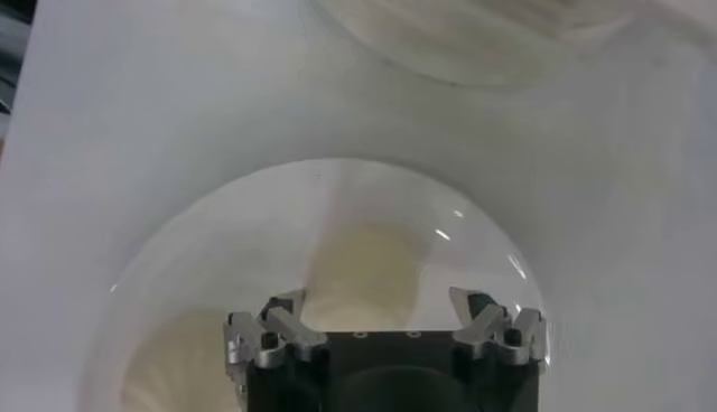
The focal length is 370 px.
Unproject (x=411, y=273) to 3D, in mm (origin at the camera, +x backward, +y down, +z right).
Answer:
(-258, 44, 34)

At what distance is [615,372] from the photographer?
29.5cm

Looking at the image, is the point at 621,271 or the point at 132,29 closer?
the point at 132,29

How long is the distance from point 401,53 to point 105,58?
191 millimetres

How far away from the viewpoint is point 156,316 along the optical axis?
0.745 feet

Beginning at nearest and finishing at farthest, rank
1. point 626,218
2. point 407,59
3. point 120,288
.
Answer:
point 120,288 → point 407,59 → point 626,218

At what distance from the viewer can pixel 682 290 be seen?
0.301 meters

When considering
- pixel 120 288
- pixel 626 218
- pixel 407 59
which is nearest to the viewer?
pixel 120 288

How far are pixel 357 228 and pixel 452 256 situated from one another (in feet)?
0.228

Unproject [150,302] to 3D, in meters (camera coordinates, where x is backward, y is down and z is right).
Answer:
(-0.224, 0.056, -0.129)

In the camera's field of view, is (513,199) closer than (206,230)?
No

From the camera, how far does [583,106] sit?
28.3 cm

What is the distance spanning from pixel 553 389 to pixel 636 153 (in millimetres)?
195

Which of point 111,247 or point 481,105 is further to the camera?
point 481,105

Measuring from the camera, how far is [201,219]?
222 mm

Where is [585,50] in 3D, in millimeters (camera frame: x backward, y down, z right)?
(-281, -122, 170)

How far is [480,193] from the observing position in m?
0.273

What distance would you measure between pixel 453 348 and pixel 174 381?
6.80 inches

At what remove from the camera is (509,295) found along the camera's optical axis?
26.3 cm

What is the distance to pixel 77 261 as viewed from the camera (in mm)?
233

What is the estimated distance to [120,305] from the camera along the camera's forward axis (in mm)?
218

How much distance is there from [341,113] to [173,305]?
0.164 m

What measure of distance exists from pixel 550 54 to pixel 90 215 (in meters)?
0.339
